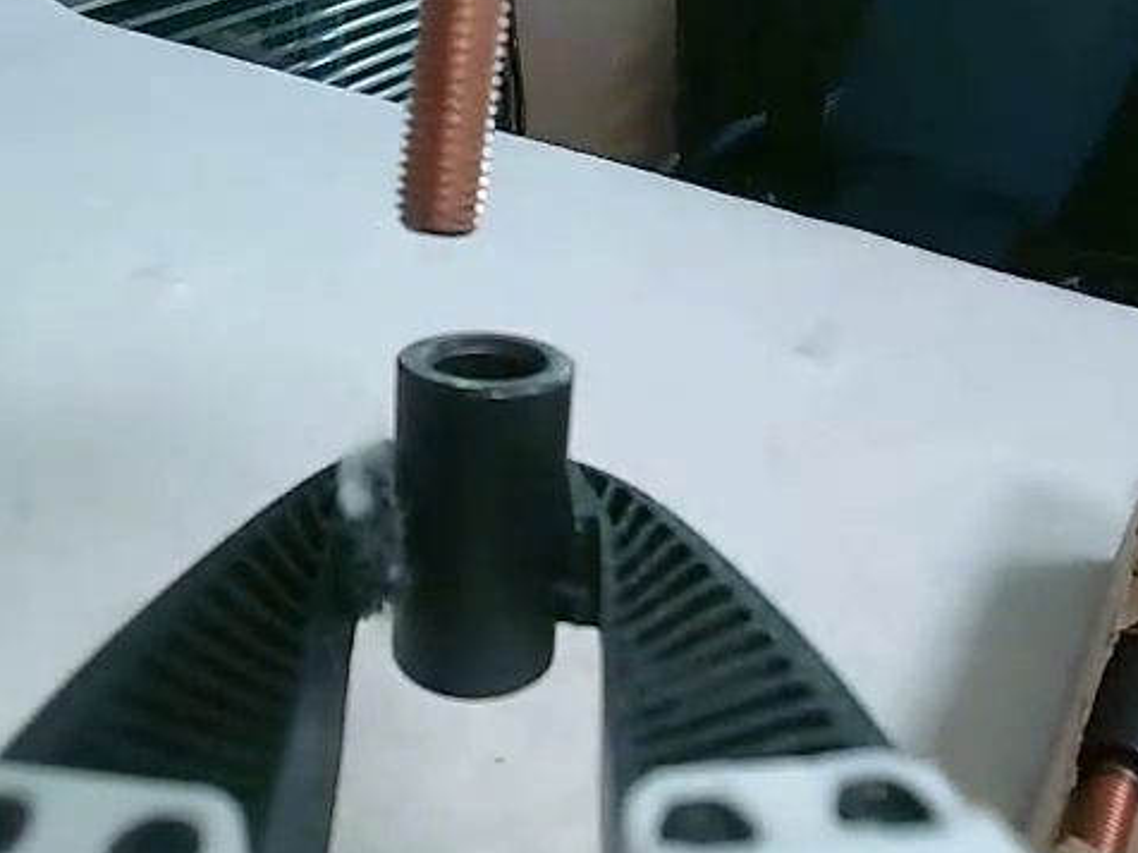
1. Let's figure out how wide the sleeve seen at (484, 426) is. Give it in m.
About 0.020 m
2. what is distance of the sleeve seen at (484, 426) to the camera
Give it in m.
About 0.114 m
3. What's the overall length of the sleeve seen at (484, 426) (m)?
About 0.042 m
